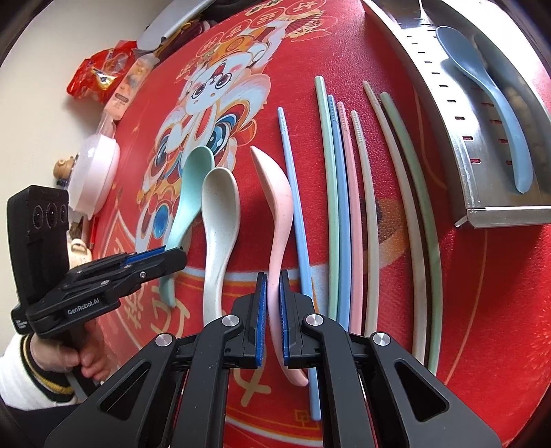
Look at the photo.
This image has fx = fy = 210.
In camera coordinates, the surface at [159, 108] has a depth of 32.3cm.
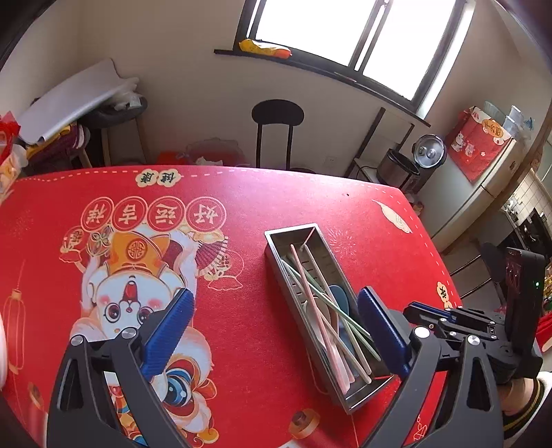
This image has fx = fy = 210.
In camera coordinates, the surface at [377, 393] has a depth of 19.5cm.
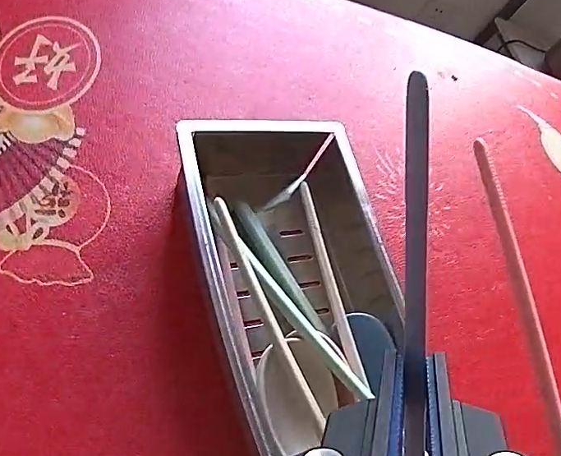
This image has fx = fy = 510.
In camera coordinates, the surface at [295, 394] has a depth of 21.2cm.
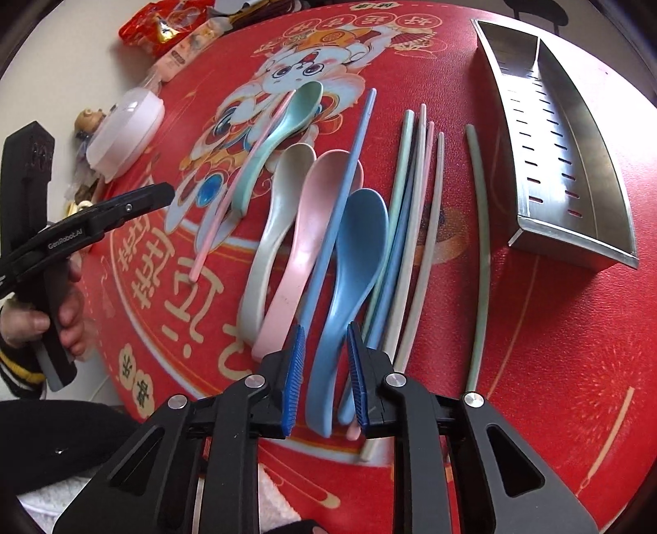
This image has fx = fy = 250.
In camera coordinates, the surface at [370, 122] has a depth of 18.3cm.
